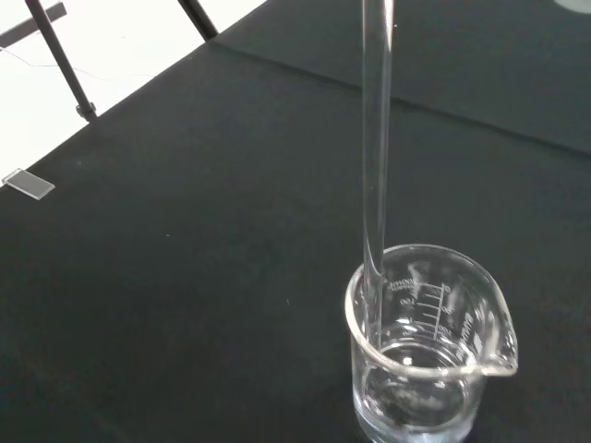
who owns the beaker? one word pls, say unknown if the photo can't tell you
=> Unknown
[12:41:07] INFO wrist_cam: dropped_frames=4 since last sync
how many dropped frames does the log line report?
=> The log reports 4 dropped frames since the last sync.
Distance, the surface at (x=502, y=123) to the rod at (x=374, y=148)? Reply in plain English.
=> The surface at (x=502, y=123) and the rod at (x=374, y=148) are 4.3 inches apart.
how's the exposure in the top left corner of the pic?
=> It's overexposed, with the background there blown out to near white.
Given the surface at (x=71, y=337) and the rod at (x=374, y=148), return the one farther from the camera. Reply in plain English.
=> Of the surface at (x=71, y=337) and the rod at (x=374, y=148), the more distant from the viewpoint is the rod at (x=374, y=148).
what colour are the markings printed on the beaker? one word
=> White
